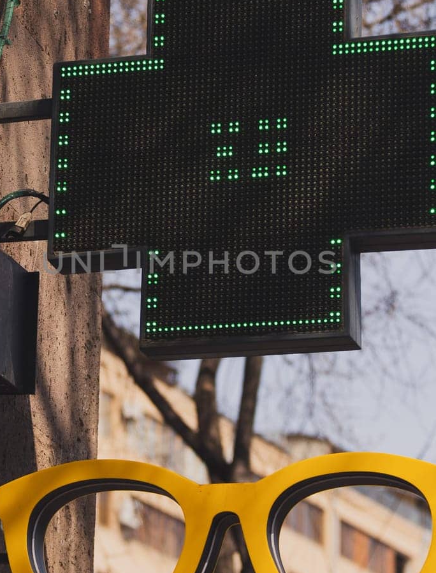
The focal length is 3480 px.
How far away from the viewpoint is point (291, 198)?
412 inches

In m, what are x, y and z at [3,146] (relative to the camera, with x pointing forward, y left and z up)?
(12.22, 0.75, 0.49)

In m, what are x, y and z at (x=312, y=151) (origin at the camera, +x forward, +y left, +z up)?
(10.53, -0.29, 0.41)

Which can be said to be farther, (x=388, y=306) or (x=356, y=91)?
(x=388, y=306)

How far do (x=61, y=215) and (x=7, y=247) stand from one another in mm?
1306

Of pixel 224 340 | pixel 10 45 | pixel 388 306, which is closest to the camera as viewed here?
pixel 224 340

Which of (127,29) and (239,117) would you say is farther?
(127,29)

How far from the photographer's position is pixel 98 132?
36.2 feet

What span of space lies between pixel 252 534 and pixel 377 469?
0.42 meters

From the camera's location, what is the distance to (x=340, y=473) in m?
9.72

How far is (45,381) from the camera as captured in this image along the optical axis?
1265 cm

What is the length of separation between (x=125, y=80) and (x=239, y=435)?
45.7 ft

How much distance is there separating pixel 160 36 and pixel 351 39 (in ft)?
2.37

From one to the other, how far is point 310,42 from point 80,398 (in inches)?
116

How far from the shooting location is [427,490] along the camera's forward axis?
31.5ft

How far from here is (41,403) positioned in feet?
41.1

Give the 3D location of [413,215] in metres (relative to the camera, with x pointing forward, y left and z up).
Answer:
(10.22, -0.57, 0.21)

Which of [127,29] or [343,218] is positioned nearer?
[343,218]

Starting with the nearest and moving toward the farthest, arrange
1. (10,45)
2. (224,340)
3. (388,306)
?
(224,340) < (10,45) < (388,306)

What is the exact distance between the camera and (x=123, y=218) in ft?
35.3

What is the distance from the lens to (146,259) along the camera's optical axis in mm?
10600

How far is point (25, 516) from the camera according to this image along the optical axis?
1017cm

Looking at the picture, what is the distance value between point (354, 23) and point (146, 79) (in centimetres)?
69
